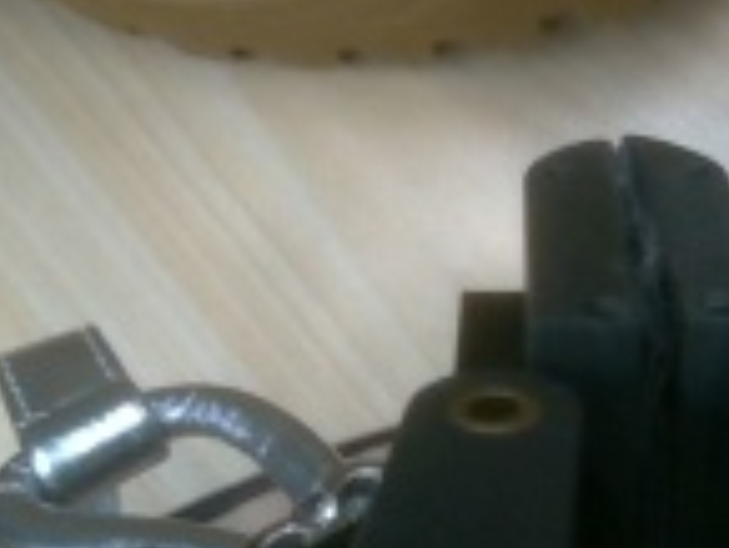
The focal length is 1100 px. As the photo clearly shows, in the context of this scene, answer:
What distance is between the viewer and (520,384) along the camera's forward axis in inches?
2.84

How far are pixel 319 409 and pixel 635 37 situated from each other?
0.236 feet

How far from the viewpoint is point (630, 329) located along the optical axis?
0.075 m

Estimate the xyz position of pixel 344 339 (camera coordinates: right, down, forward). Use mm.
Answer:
(-2, 9, 163)

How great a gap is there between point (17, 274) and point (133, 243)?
19 mm

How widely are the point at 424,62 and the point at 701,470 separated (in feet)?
0.340

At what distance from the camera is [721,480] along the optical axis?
3.04 inches

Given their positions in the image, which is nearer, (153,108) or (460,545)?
(460,545)

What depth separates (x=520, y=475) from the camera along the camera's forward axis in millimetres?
64

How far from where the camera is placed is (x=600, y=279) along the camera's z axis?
7.9 centimetres

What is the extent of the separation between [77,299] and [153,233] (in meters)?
0.015

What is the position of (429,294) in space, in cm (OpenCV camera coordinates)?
(1.0, 0.3, 16.1)

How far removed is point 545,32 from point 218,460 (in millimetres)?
79

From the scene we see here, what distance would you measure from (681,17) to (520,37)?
0.025 meters

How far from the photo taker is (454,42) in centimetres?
15.5

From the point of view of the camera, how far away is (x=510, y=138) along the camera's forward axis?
6.37 inches

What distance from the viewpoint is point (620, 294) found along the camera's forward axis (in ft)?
0.254

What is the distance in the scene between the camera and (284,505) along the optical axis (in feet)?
0.515

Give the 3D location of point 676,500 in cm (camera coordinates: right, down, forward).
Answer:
(2.3, 1.6, 7.9)
